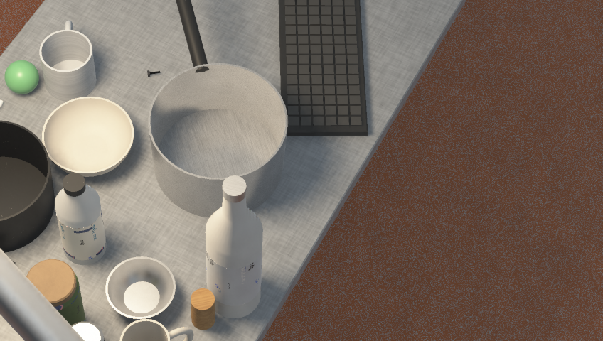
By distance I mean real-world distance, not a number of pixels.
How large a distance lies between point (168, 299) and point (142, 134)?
29.3 centimetres

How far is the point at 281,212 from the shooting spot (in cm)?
222.9

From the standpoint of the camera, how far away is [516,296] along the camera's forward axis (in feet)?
9.942

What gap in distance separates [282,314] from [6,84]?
0.904 m

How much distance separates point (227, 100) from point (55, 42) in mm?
275

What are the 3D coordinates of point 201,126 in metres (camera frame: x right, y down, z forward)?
(-0.151, -0.066, 2.296)

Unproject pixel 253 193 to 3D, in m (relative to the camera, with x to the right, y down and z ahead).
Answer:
(-0.069, 0.033, 2.186)

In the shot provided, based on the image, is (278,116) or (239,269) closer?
(239,269)

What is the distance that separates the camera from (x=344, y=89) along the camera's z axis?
2.327m

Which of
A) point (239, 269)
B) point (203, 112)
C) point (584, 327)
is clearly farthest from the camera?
point (584, 327)

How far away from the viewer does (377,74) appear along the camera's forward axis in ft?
7.758

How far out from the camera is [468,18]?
339.1cm

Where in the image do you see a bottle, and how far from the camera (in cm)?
(234, 253), 197.5 cm

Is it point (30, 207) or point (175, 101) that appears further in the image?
point (175, 101)

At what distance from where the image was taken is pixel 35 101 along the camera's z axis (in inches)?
91.06

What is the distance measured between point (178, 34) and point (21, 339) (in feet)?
1.856

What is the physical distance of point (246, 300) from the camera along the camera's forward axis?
2.097m

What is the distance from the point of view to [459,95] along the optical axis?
328.0 cm

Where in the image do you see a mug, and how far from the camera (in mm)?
[67,64], 2347 mm
